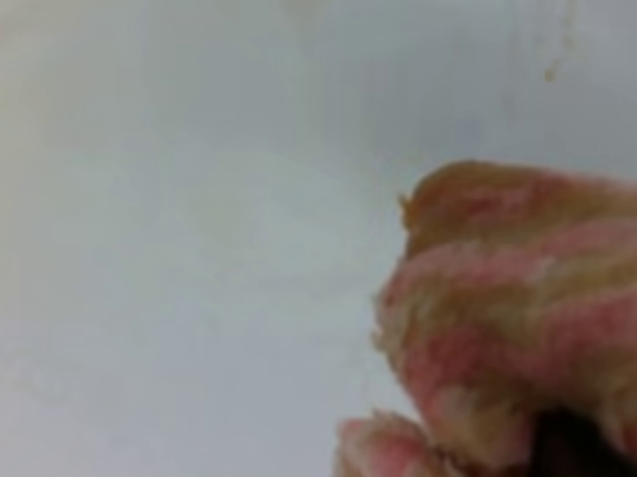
<question>Give me the depth of pixel x=209, y=343.</question>
<answer>248 mm</answer>
<question>Give me the depth of pixel x=274, y=461.</question>
<answer>246 mm</answer>
<question>Give me the depth of pixel x=90, y=101.</question>
<answer>252 mm</answer>
<question>Give me the depth of pixel x=545, y=81.</question>
<answer>260 mm</answer>
<question>Give me the depth of pixel x=126, y=444.</question>
<answer>244 mm</answer>
<question>Give me the depth of pixel x=600, y=144.</question>
<answer>258 mm</answer>
<question>Compute the depth of pixel x=329, y=353 in camera coordinates.</question>
<answer>249 mm</answer>
